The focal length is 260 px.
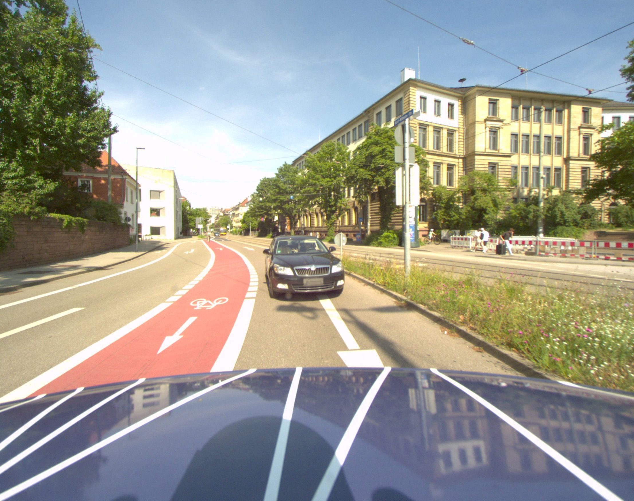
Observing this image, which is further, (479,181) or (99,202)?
(479,181)

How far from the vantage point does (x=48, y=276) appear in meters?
9.77

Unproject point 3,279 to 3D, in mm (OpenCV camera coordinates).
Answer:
(-11523, 1074, 8893)

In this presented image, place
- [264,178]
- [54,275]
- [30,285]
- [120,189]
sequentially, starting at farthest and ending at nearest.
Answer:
[264,178] → [120,189] → [54,275] → [30,285]

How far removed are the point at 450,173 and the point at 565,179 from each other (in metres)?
15.1

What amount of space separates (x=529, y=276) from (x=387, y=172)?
52.2 feet

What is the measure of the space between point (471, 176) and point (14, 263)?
1412 inches

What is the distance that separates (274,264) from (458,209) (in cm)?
3018

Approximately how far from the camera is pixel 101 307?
5.99m

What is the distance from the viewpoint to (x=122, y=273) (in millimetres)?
11303

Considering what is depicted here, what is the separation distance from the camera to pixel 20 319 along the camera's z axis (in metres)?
5.17

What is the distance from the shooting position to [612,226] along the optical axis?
121 feet

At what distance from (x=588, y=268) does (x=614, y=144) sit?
55.4ft

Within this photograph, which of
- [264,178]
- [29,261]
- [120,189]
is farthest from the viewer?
[264,178]

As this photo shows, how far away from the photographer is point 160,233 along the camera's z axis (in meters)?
48.8

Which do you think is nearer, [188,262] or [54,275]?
[54,275]

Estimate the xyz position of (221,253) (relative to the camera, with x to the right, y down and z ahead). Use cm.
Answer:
(-750, 23, 2004)

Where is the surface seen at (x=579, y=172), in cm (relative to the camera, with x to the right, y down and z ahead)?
(3572, -1070, 3792)

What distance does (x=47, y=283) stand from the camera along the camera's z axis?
8.79m

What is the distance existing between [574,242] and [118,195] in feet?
133

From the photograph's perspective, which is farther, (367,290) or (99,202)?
(99,202)

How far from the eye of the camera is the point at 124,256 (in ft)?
56.1

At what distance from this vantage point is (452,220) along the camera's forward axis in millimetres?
30735
